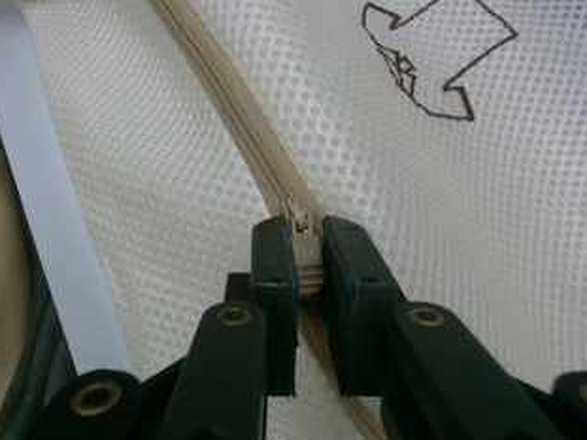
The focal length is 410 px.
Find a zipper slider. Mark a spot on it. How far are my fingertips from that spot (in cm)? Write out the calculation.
Where the fingertips would meet: at (301, 256), depth ≈ 11.2 cm
Zipper slider: at (306, 240), depth ≈ 9.6 cm
Forward = object depth − fingertip depth = 9.6 − 11.2 = -1.6 cm
Right of the fingertips ≈ 0.0 cm
Down from the fingertips ≈ -0.5 cm
Total distance = √(forward² + right² + down²) = √((-1.6)² + 0.0² + (-0.5)²) = 1.7 cm
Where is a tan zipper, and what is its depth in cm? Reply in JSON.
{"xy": [291, 201], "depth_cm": 10.0}
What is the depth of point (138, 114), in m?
0.15
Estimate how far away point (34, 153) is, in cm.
17.0
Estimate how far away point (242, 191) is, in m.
0.11
